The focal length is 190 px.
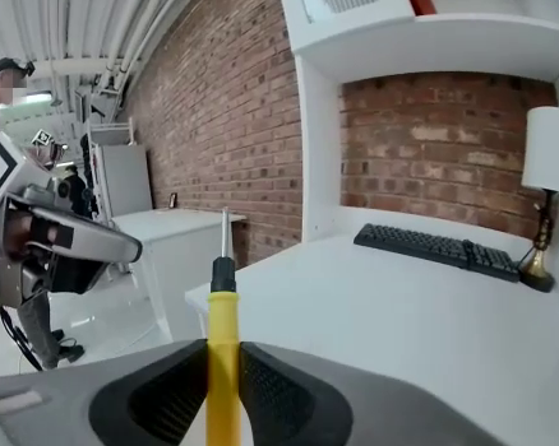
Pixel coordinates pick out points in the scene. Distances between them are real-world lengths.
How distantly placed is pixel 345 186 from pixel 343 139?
17.7 centimetres

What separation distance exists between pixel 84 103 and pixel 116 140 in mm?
993

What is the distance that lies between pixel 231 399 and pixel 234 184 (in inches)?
45.08

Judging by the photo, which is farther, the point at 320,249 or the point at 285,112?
the point at 285,112

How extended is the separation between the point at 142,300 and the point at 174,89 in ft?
6.20

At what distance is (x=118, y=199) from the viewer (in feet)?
5.48

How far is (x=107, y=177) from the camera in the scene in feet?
5.09

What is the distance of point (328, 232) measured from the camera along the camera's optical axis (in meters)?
0.65

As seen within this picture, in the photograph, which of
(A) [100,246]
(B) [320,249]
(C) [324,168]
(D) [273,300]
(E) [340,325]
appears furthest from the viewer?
(C) [324,168]

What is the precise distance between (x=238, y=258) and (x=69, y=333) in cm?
145.4

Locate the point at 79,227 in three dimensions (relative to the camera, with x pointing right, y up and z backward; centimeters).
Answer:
(-16.7, 0.3, -10.9)

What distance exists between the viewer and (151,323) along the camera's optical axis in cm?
105.4

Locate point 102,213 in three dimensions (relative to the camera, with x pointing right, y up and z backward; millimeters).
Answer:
(-1999, 185, -1642)

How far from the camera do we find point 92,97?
1.84 meters

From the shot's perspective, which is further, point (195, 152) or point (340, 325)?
point (195, 152)

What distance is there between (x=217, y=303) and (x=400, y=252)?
513 mm

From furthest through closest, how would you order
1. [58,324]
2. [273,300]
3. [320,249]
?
[58,324] > [320,249] > [273,300]

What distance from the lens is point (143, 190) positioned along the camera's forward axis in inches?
74.93

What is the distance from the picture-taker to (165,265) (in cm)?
74.2

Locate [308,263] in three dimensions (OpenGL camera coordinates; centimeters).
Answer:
(6.4, -8.6, -42.4)

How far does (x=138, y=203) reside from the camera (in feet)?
6.13

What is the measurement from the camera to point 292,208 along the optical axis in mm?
932

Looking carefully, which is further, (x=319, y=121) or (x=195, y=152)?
(x=195, y=152)
